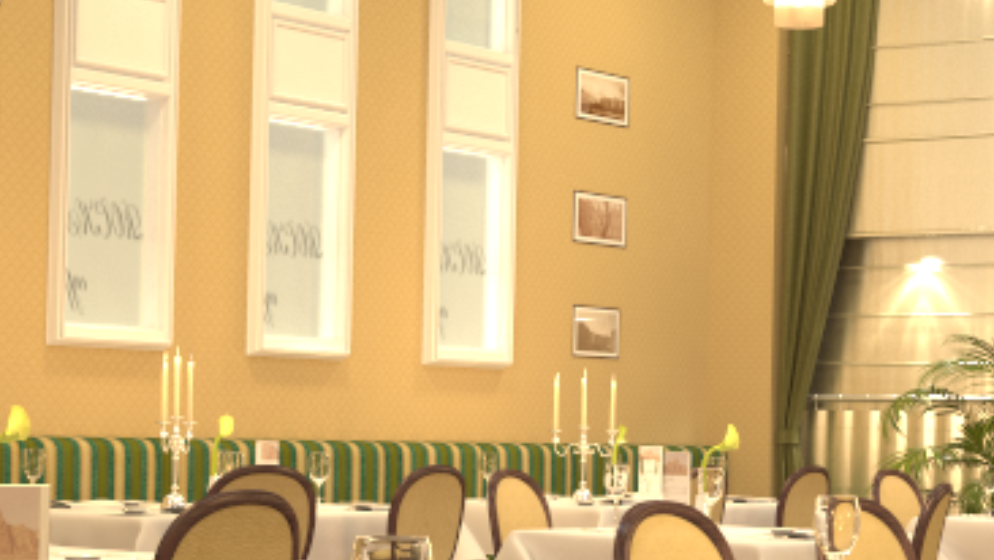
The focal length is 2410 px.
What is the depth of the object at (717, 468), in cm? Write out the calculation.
Endpoints: (730, 422), (709, 519)
Actual size ~ 34.0 cm
Size in pixels = sqrt((730 - 709)**2 + (519 - 422)**2) = 99 px
Depth = focal length * actual size / size in pixels = 2410 * 34.0 / 99 = 827.7 cm
